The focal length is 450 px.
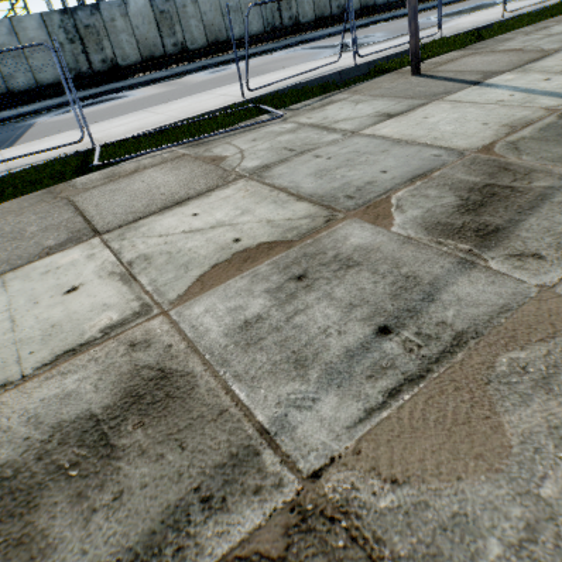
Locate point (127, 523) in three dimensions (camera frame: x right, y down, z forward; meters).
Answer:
(-0.71, 1.10, 2.25)

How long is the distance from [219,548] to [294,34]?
27852 mm

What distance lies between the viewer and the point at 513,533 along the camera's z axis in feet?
6.19

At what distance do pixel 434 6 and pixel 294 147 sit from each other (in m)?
26.6

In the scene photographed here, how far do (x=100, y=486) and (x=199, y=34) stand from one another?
2448cm

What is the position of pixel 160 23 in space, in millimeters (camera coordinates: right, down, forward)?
(-5977, -12766, 21077)

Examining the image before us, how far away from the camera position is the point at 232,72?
57.1 ft

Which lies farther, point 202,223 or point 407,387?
point 202,223

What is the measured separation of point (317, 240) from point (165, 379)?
1.85 metres

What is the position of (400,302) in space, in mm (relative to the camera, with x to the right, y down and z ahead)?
(831, 137, 3172)

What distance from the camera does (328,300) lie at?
3.36m

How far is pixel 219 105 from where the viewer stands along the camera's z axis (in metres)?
10.8

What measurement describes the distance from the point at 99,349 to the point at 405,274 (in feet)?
7.67

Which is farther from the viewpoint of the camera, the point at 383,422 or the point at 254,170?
the point at 254,170

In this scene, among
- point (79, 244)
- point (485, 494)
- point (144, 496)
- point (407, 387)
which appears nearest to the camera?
point (485, 494)

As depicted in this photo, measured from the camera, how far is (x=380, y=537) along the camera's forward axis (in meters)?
1.97

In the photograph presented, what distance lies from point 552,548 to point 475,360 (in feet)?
3.22

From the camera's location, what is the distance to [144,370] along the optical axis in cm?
311

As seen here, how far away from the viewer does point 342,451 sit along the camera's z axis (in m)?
2.33

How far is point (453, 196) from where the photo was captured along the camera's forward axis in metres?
4.34

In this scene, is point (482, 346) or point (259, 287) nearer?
point (482, 346)

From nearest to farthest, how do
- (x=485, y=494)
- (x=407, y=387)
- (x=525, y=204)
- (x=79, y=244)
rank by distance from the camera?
1. (x=485, y=494)
2. (x=407, y=387)
3. (x=525, y=204)
4. (x=79, y=244)

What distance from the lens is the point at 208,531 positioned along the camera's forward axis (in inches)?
84.2
